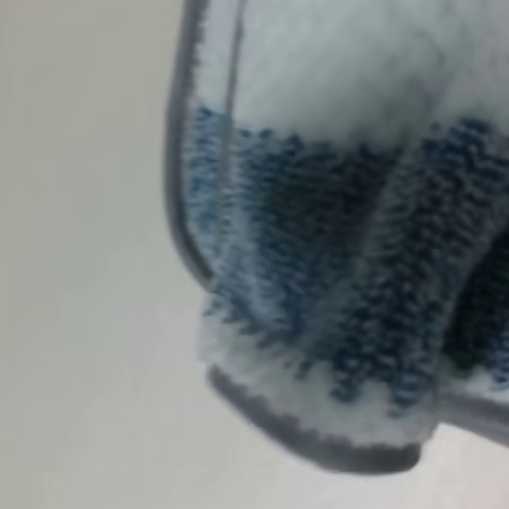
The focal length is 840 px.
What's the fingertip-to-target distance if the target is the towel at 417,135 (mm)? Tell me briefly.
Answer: It's 63 mm.
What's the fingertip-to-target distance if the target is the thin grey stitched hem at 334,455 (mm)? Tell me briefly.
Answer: It's 24 mm.
